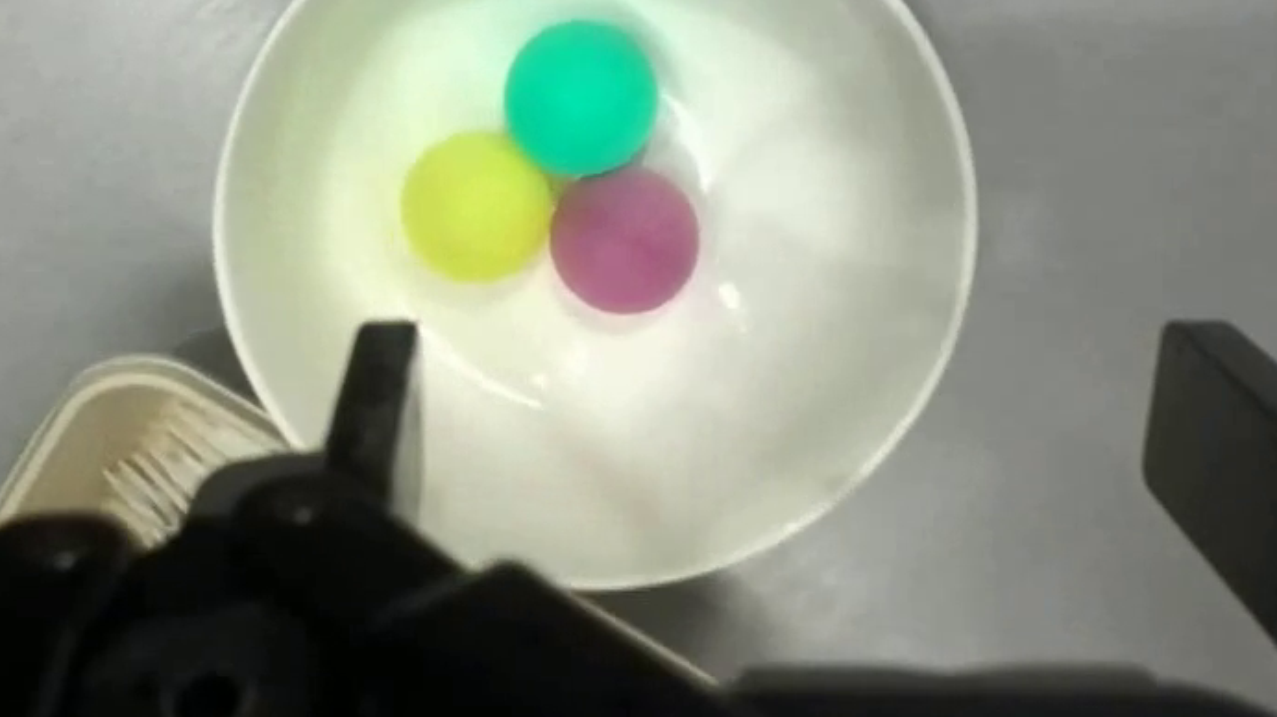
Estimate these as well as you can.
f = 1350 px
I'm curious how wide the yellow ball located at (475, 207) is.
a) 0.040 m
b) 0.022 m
a

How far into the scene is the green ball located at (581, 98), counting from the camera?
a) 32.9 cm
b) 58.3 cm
a

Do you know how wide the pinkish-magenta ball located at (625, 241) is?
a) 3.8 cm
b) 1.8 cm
a

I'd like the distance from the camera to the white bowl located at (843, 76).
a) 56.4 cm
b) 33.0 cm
b

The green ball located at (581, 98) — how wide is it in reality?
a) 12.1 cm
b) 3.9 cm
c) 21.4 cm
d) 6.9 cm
b

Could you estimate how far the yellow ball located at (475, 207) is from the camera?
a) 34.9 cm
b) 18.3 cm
a

